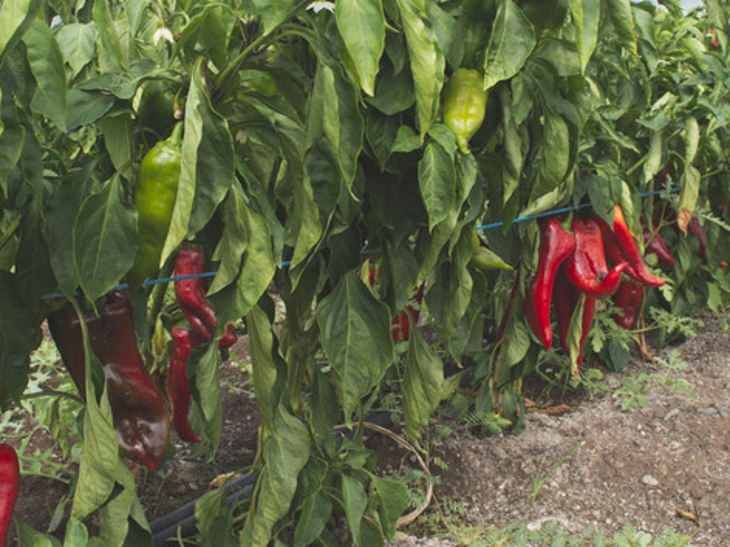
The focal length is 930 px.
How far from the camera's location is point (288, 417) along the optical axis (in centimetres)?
192

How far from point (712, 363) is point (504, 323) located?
1205mm

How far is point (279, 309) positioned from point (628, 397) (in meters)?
1.51

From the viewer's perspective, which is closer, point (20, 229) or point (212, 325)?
point (20, 229)

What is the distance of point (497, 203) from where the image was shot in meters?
2.14

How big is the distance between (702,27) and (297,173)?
281 cm

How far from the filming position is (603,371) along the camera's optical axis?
3.53 meters

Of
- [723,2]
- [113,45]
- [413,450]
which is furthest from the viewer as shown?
[723,2]

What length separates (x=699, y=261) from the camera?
3.75 m

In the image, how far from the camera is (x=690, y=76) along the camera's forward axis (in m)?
3.13

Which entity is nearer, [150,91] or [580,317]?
[150,91]

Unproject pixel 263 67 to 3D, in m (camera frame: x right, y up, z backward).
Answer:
(-0.18, 0.36, -1.60)

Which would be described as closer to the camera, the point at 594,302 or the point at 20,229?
the point at 20,229

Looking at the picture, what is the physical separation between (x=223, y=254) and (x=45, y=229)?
0.93 feet

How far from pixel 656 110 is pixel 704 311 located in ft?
4.76

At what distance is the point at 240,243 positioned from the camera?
1.53m

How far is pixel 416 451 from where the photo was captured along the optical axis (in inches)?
110

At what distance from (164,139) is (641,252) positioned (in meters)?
1.95

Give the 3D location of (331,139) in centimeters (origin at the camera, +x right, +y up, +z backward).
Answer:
(-5, 22, -149)

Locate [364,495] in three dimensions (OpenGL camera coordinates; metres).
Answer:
(0.00, -0.50, -2.14)

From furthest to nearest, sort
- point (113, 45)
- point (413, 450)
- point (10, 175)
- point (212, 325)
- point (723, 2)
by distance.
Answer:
point (723, 2), point (413, 450), point (212, 325), point (113, 45), point (10, 175)

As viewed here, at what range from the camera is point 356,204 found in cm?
187

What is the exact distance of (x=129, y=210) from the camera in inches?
54.7
